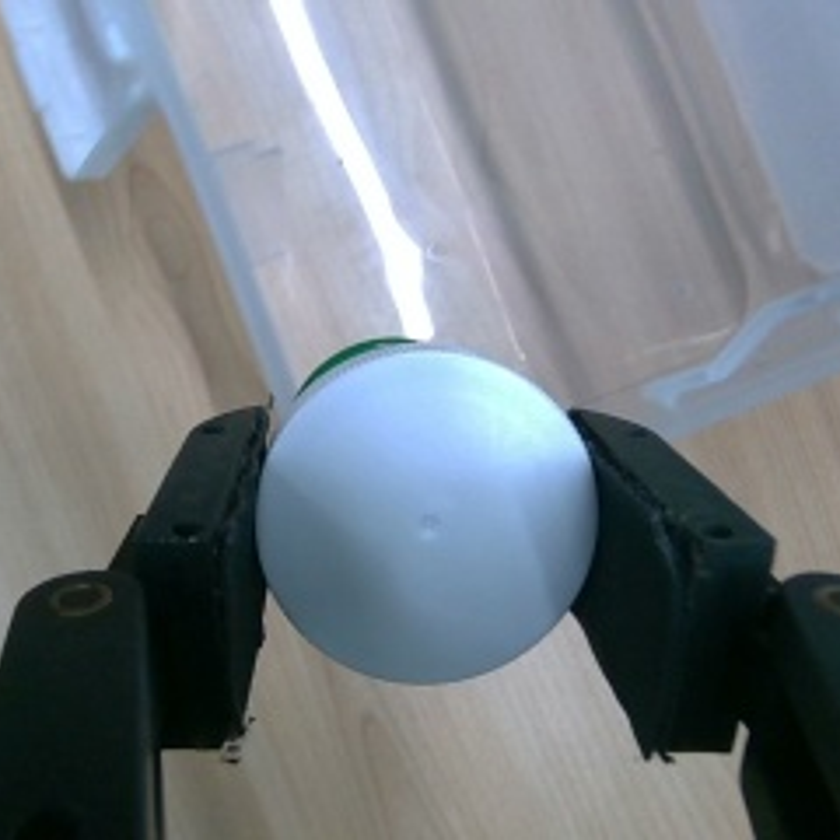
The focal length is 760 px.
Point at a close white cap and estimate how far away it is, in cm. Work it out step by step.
Position in the image: (428, 484)
Edge pixels: (260, 514), (596, 514)
Apparent size = 596 - 260 = 336 px
True size: about 4.0 cm
Depth = focal length * true size / apparent size = 760 * 4.0 / 336 = 9.0 cm
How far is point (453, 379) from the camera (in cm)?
8.8
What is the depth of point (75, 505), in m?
0.267
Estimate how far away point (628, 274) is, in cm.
28.1
